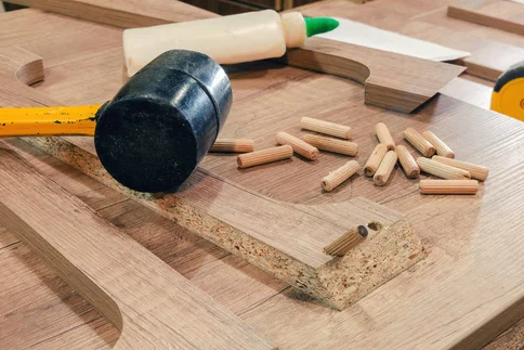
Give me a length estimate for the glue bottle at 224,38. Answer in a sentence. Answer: Taking its longest dimension, the glue bottle at 224,38 measures about 6.7 inches.
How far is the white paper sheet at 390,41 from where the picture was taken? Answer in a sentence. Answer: The white paper sheet at 390,41 is at a depth of 38.8 inches.
